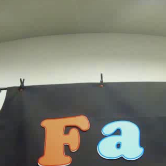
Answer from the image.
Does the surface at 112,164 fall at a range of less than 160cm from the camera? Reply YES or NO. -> YES
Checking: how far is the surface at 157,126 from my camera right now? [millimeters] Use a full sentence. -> Along the camera's viewing axis, the surface at 157,126 is 740mm out.
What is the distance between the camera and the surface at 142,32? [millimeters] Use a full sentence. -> Along the camera's viewing axis, the surface at 142,32 is 2218mm out.
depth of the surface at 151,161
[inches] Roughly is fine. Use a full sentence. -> Along the camera's viewing axis, the surface at 151,161 is 25in out.
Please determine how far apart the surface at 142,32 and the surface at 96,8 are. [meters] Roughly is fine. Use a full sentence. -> The actual distance between the surface at 142,32 and the surface at 96,8 is close to 0.75m.
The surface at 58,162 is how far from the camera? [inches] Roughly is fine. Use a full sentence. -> From the lens, the surface at 58,162 is about 28in away.
